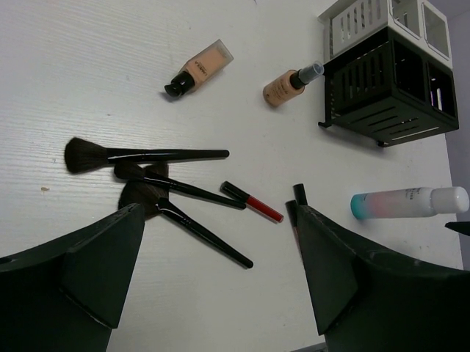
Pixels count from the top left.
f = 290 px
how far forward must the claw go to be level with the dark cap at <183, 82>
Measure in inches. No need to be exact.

About 9in, forward only.

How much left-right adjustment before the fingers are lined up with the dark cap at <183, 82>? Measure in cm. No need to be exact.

5cm left to line up with the dark cap at <183, 82>.

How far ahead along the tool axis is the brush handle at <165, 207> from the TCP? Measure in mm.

100mm or so.

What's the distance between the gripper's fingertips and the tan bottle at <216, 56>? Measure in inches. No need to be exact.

Distance is 11in.

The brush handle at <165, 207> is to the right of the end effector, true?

no

